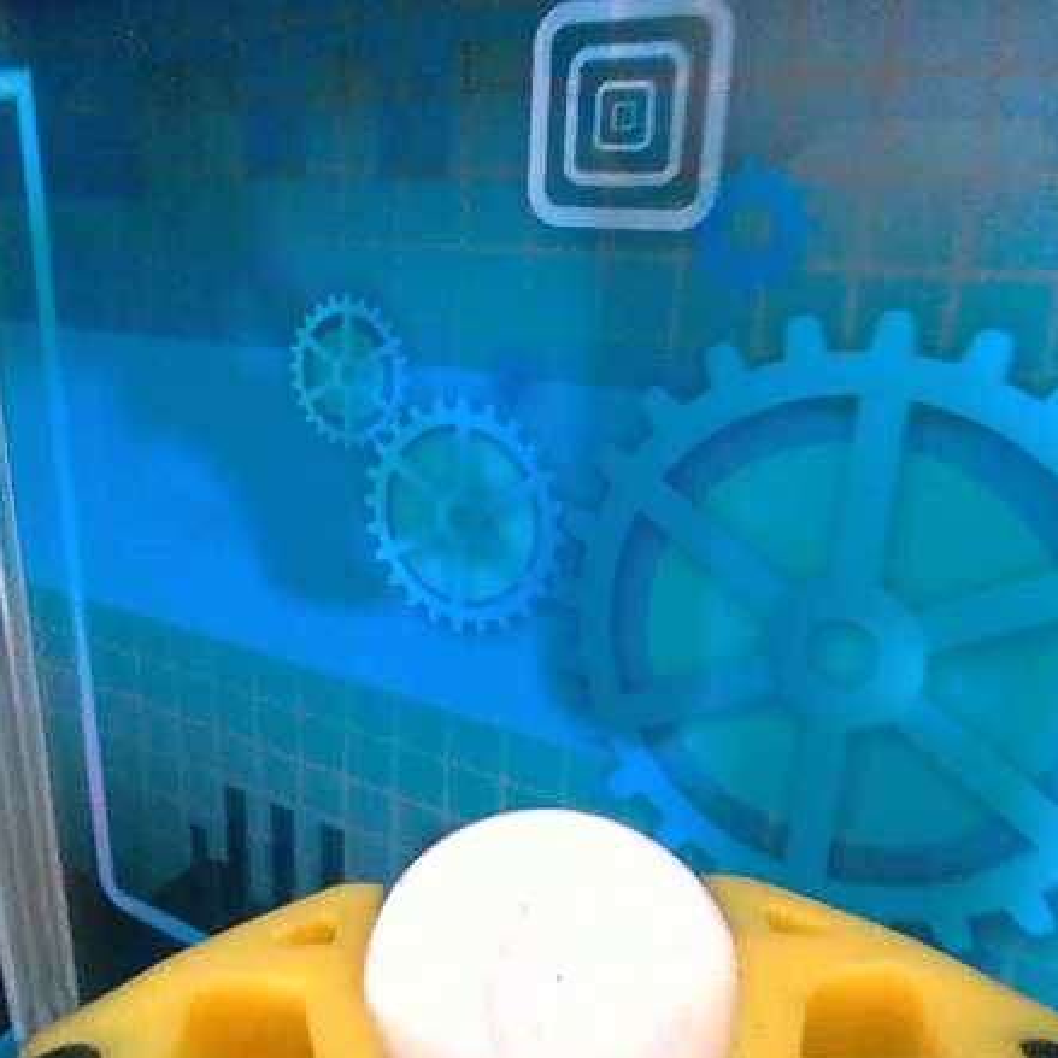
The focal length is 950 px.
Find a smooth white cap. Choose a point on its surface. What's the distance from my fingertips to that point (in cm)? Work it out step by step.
Where the fingertips would meet: at (555, 938), depth ≈ 9.3 cm
Smooth white cap: at (550, 957), depth ≈ 7.0 cm
Forward = object depth - fingertip depth = 7.0 - 9.3 = -2.3 cm
Right of the fingertips ≈ -0.1 cm
Down from the fingertips ≈ -0.7 cm
Distance = √(forward² + right² + down²) = √((-2.3)² + (-0.1)² + (-0.7)²) = 2.4 cm
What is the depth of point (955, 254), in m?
0.357
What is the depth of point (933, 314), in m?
0.366
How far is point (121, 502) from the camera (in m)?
0.630
